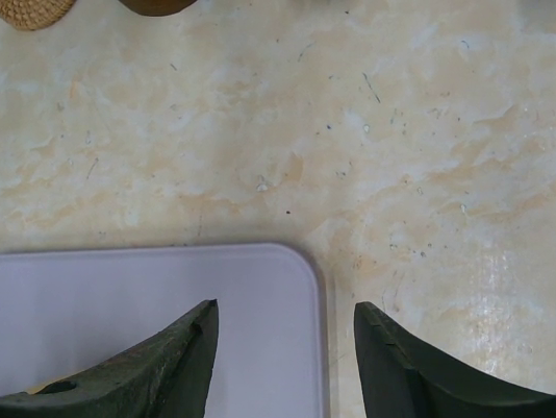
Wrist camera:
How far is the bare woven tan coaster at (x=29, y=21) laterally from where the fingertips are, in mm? Estimate: 217 mm to the left.
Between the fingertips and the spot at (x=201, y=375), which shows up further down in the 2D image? The spot at (x=201, y=375) is further down in the 2D image.
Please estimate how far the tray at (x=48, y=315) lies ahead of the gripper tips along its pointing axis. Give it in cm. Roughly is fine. About 10 cm along the axis.
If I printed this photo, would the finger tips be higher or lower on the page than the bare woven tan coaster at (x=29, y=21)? The finger tips are lower in the photo.
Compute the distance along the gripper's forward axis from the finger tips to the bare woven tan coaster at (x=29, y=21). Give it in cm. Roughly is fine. Roughly 28 cm.
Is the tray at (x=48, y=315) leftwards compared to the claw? Yep
